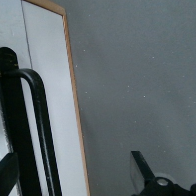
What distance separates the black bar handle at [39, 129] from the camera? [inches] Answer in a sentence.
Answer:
Along the camera's viewing axis, the black bar handle at [39, 129] is 6.5 in out.
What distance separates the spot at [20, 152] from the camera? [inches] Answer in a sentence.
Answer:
Along the camera's viewing axis, the spot at [20, 152] is 7.0 in out.
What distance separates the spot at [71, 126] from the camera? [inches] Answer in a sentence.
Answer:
Along the camera's viewing axis, the spot at [71, 126] is 11.9 in out.
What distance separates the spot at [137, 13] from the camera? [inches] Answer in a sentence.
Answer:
Along the camera's viewing axis, the spot at [137, 13] is 11.0 in out.
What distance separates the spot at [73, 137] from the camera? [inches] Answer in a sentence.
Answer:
Along the camera's viewing axis, the spot at [73, 137] is 12.3 in out.
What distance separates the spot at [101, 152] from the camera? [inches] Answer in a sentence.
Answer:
Along the camera's viewing axis, the spot at [101, 152] is 13.5 in out.
